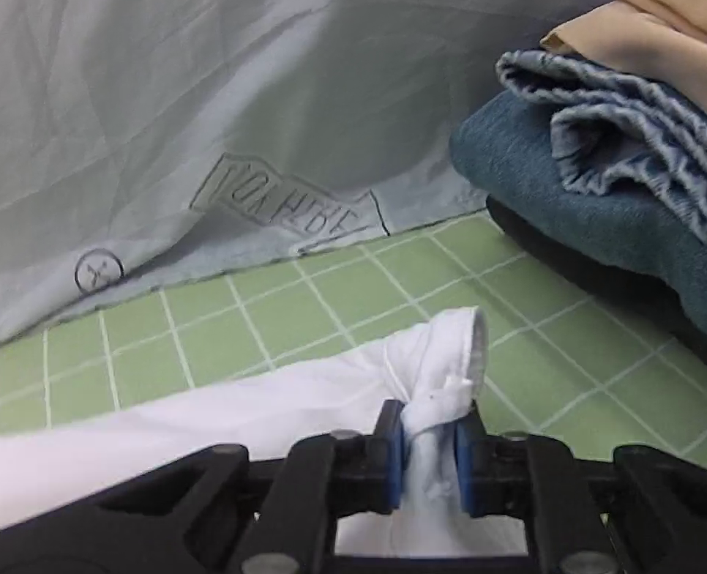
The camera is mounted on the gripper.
nearer the camera? point (x=55, y=272) or point (x=99, y=72)
[A] point (x=99, y=72)
[B] point (x=55, y=272)
A
In this picture, how far from the camera is point (x=53, y=325)?
[A] 50.6cm
[B] 28.2cm
B
What distance is point (x=353, y=319) from the camera at?
[A] 40.2cm
[B] 26.3cm
B
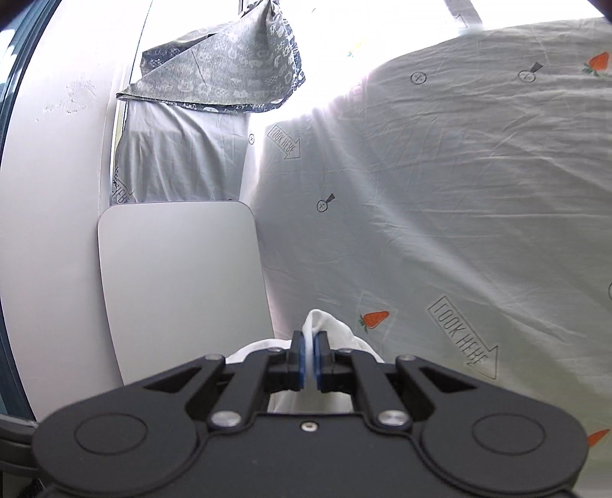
nearer the camera? point (x=282, y=304) or point (x=531, y=309)
[A] point (x=531, y=309)
[B] point (x=282, y=304)
A
In this picture, how far from the camera is point (x=81, y=165)?
[A] 14.0cm
[B] 43.2cm
[C] 24.6cm
B
What distance is point (x=443, y=305) from the camera at?
[A] 169.8cm
[B] 38.4cm
[C] 18.3cm
[D] 80.8cm
B
